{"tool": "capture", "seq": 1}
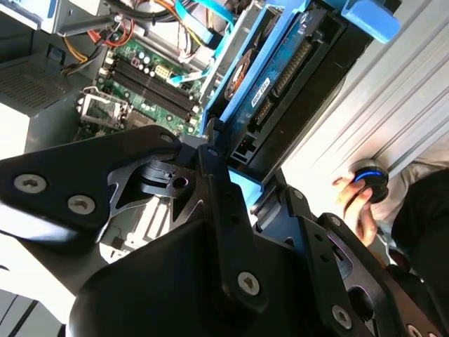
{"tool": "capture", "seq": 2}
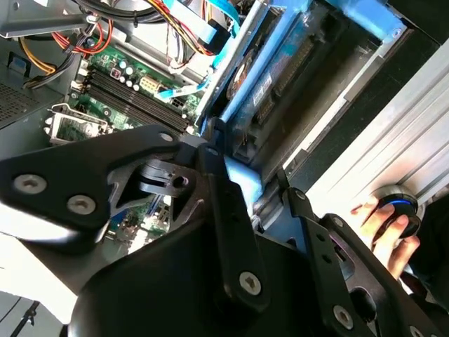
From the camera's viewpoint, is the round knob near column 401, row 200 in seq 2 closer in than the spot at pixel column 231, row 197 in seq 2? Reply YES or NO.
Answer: NO
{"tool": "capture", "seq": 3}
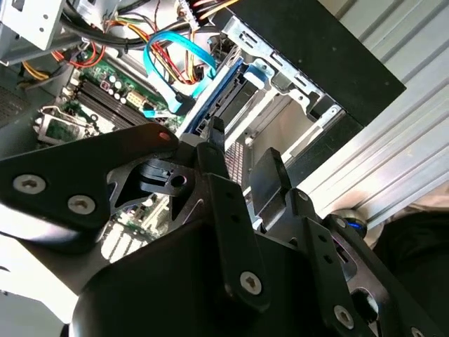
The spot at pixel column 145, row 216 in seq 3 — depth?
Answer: around 48.5 cm
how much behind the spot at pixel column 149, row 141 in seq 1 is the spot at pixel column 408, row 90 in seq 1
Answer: around 31.5 cm
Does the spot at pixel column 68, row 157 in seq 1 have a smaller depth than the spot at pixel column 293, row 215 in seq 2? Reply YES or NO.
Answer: YES
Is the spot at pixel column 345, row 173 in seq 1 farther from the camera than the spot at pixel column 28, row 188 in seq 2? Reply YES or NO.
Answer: YES
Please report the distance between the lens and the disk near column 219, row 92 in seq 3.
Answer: around 22.3 cm
